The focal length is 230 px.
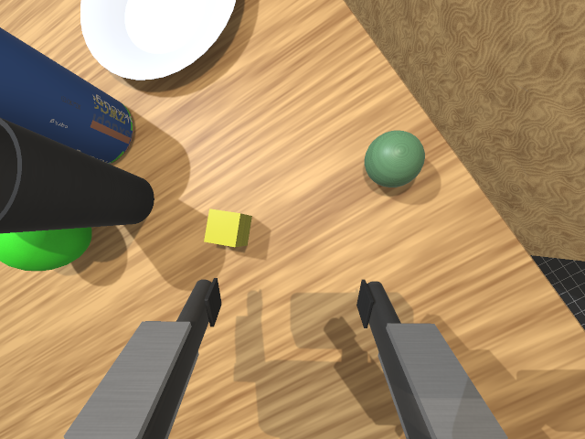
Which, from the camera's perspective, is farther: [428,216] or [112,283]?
[112,283]

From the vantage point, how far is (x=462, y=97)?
1.486 ft

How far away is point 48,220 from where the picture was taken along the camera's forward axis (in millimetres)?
151

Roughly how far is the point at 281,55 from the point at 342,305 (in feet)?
0.790

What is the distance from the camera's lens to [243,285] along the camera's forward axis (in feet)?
0.704

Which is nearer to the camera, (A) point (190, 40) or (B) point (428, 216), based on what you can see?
(B) point (428, 216)

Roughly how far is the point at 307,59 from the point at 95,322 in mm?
340

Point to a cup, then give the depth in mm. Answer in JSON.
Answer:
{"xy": [63, 187], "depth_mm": 149}

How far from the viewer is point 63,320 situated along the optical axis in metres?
0.246

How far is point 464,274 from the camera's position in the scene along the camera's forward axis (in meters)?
0.184

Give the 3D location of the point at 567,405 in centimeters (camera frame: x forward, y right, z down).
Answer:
(16.8, 20.2, 13.7)

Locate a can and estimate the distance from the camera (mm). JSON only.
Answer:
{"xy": [60, 103], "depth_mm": 177}

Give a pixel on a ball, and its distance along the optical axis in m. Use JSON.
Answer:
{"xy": [394, 158], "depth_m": 0.159}

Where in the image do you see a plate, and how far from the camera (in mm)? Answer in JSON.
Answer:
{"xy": [152, 33], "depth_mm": 244}

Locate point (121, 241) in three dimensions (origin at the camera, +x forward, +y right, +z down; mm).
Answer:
(239, -179, 23)

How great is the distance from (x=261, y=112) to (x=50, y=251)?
222mm

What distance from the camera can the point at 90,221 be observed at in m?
0.181

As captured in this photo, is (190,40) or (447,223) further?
(190,40)

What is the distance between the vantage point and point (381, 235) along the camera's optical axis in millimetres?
197

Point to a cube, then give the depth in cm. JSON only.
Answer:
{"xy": [228, 228], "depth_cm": 19.0}

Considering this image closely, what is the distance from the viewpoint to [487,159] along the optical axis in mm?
480

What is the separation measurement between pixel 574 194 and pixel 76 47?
71.9 cm
